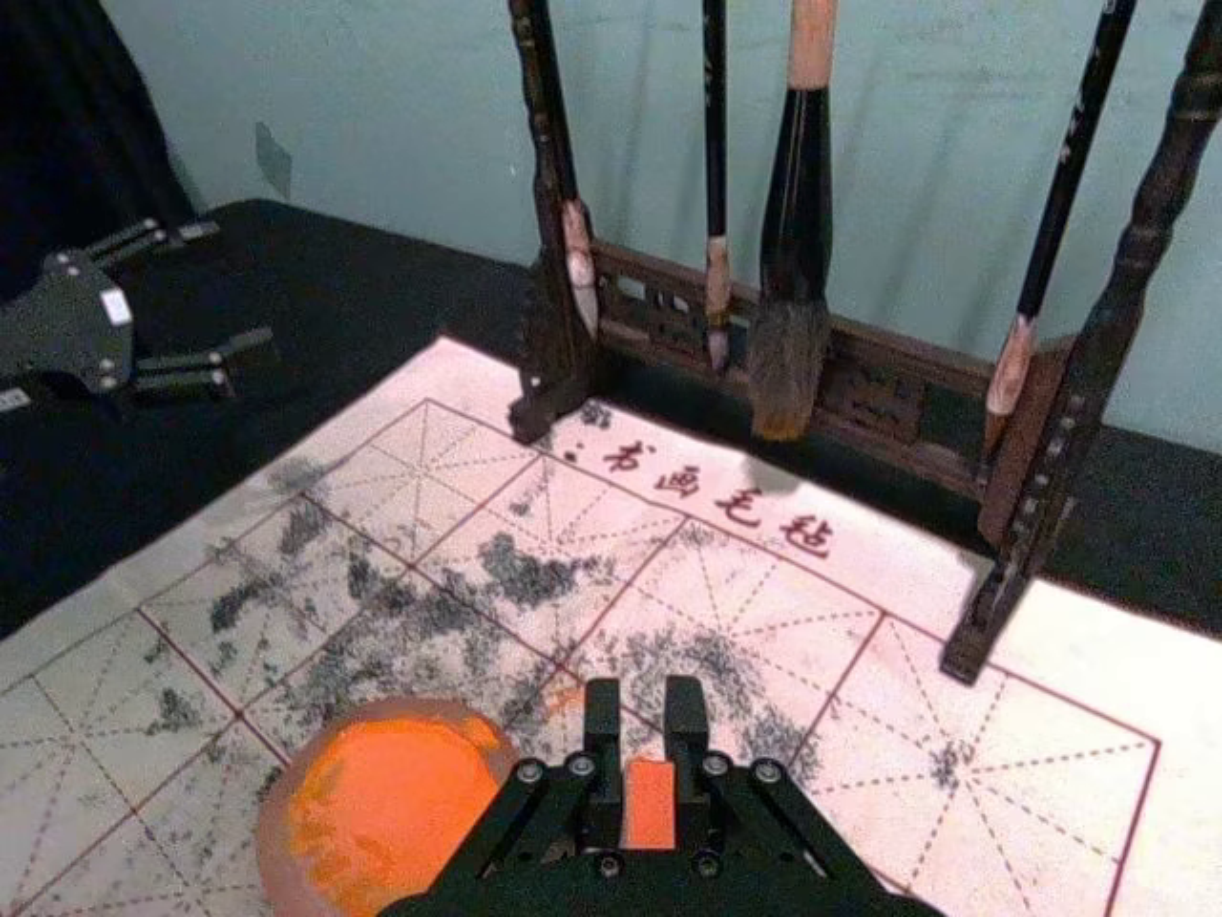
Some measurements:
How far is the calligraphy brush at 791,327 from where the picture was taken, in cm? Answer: 27.7
